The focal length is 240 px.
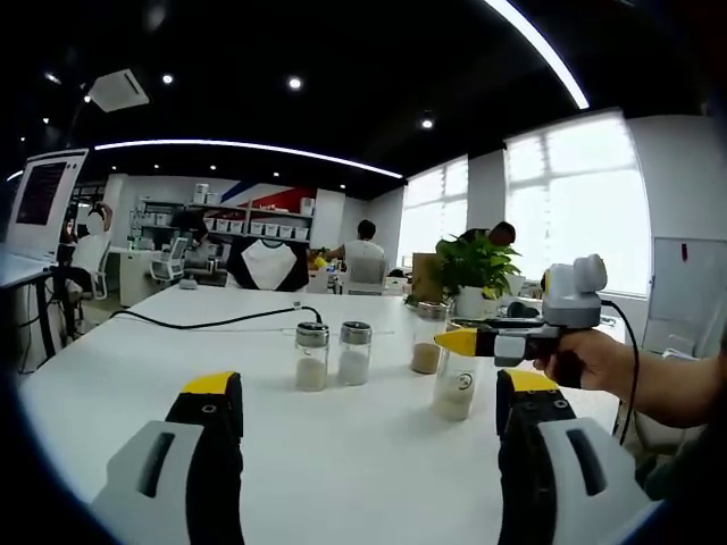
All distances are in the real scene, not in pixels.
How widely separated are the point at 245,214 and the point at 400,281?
3.487 m

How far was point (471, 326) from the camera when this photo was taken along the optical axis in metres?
0.241

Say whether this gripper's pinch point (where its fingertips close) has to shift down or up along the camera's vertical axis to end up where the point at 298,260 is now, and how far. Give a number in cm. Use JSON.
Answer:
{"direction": "up", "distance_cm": 10.2}

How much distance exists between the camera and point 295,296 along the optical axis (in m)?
1.021

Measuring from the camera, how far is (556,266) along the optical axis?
0.188 metres

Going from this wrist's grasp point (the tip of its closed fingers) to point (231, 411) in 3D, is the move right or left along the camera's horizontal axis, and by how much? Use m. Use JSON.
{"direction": "left", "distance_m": 0.057}

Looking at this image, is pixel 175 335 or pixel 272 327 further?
pixel 272 327

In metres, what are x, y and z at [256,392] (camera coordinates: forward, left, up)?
(0.252, 0.148, -0.157)

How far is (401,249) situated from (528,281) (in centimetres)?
257.8

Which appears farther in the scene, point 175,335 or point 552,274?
point 175,335

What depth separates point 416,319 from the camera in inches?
32.10

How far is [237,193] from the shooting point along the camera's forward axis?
4457 mm

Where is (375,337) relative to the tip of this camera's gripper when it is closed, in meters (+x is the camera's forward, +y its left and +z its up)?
(0.446, -0.012, -0.117)

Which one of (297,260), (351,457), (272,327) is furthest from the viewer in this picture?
(297,260)

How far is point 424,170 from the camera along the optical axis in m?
3.805

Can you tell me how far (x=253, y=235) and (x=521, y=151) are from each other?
473.2cm

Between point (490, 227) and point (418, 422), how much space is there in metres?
2.776

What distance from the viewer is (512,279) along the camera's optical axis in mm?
1146

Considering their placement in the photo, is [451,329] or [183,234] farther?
[183,234]

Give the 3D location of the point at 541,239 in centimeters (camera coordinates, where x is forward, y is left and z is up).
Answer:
(196.6, -171.9, 31.1)

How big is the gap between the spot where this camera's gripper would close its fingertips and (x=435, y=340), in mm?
132

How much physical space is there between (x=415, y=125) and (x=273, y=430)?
3.328m

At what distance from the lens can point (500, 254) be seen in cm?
85.4

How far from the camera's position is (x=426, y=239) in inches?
146.49

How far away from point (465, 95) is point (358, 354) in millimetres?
2739

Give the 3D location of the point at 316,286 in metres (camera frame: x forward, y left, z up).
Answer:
(2.816, 0.666, -0.204)

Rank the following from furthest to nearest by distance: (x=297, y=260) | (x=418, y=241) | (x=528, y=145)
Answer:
(x=418, y=241)
(x=528, y=145)
(x=297, y=260)
